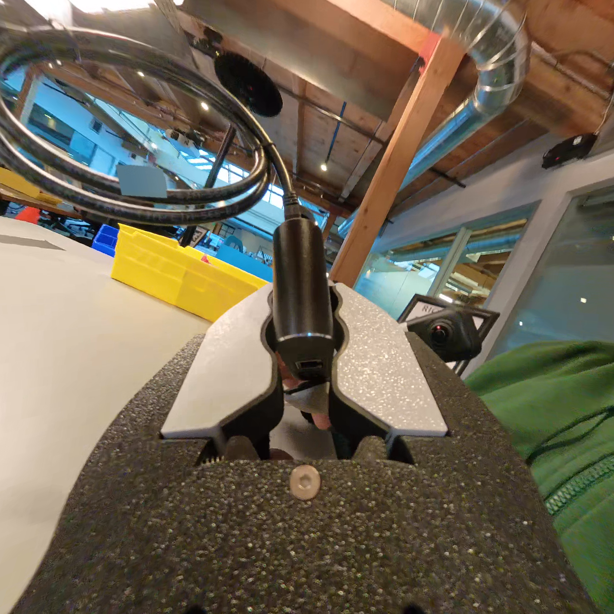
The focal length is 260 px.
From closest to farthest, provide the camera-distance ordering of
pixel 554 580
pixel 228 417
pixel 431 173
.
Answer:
pixel 554 580 → pixel 228 417 → pixel 431 173

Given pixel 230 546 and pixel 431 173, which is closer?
pixel 230 546

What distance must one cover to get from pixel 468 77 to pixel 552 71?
0.501 meters

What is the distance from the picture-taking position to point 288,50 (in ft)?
6.167

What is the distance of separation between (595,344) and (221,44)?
14.789ft

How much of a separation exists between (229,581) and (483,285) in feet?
16.003

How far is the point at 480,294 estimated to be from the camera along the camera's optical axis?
3.930m

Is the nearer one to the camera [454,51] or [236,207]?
[236,207]

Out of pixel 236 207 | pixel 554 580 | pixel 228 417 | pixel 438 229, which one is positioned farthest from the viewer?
pixel 438 229

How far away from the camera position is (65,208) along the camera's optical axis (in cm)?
201.7

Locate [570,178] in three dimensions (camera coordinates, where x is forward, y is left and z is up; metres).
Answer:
(1.908, -1.953, 0.951)

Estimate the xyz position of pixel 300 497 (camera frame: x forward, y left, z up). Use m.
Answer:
(0.049, 0.001, -0.036)

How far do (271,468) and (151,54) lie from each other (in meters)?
0.149

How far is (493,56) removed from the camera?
1.457 metres

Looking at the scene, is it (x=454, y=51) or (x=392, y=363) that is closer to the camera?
(x=392, y=363)

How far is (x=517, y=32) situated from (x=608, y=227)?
128.4cm

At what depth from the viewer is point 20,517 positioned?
115mm

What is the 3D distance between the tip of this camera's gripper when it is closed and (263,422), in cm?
8.4

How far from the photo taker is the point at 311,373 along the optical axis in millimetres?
112

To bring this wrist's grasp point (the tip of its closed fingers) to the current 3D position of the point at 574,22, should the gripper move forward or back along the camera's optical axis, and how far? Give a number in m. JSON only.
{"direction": "forward", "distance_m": 1.562}

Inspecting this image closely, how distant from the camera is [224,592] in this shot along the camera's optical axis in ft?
0.123

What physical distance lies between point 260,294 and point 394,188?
1966 mm

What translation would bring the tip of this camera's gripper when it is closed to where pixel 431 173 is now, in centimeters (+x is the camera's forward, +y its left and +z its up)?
(393.2, -197.1, 209.7)

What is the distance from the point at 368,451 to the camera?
0.058 metres

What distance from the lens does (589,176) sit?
1775 millimetres

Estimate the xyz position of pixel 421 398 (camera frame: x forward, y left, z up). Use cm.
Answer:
(7.0, -3.1, -2.5)

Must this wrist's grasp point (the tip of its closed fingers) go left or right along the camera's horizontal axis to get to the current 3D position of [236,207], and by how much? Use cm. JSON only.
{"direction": "left", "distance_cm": 3.1}
